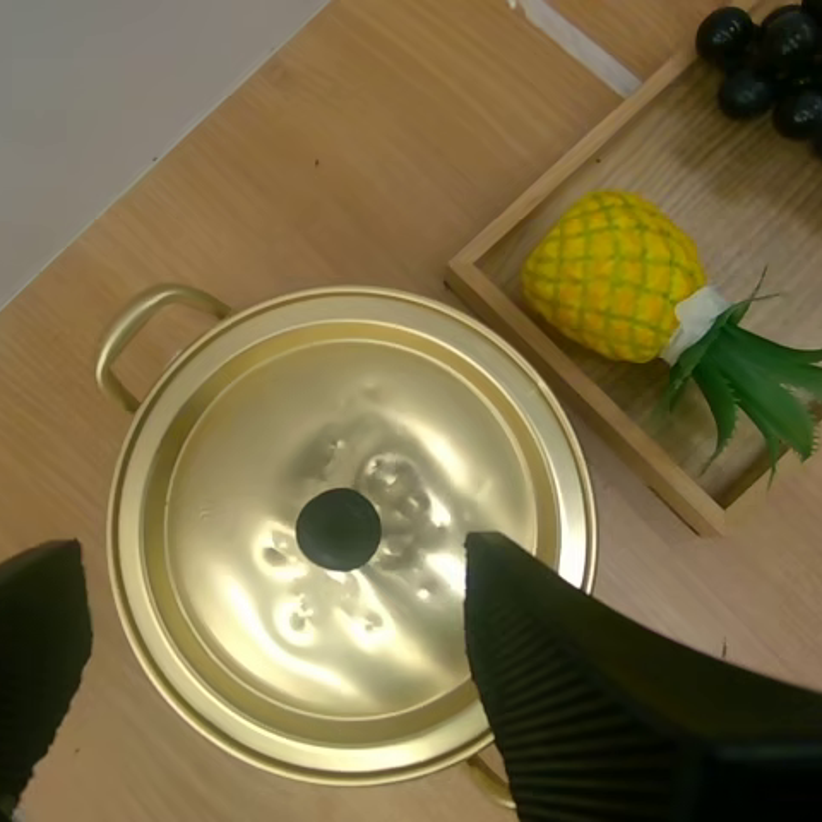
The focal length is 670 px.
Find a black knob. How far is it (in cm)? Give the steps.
Location: (339, 526)
Edge pixels: (338, 488), (338, 571)
Apparent size = 571 - 488 = 83 px
Physical size ≈ 2.5 cm
Distance from the camera = focal length · physical size / apparent size = 670 · 2.5 / 83 = 20.2 cm
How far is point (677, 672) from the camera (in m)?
0.066
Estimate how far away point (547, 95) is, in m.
0.323
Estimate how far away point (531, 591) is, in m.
0.090
